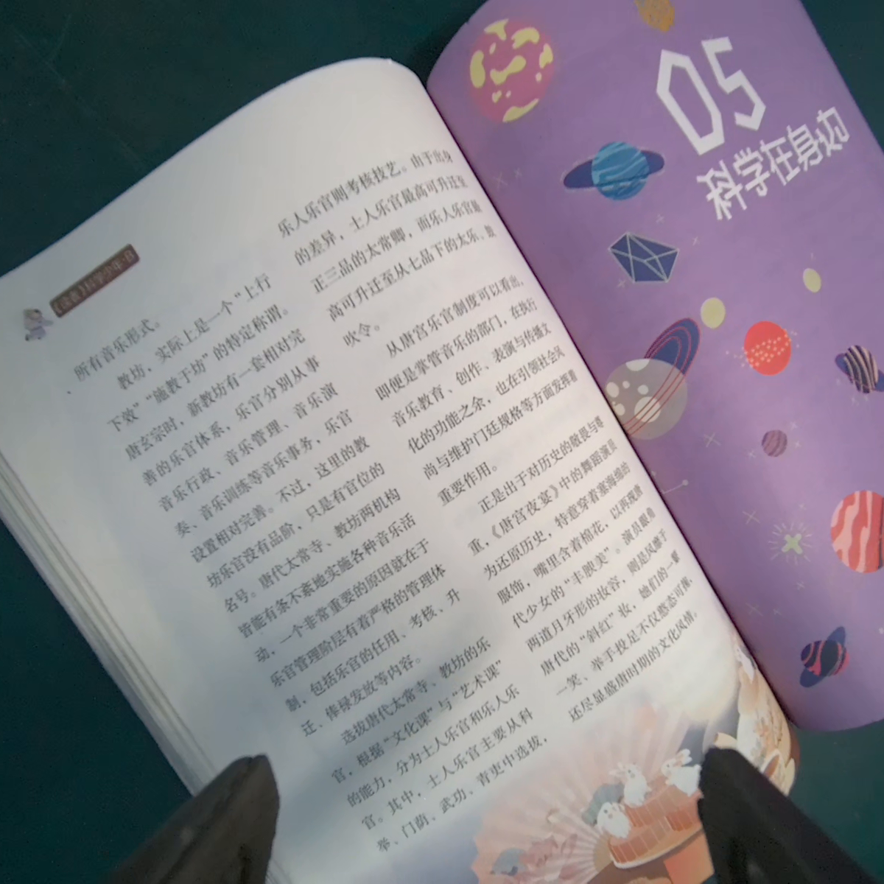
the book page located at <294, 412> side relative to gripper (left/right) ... Left.
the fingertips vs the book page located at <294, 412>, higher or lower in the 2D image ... Lower.
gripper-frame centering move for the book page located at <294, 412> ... 6 centimeters to the left, then 4 centimeters up.
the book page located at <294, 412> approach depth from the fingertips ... 7 centimeters.
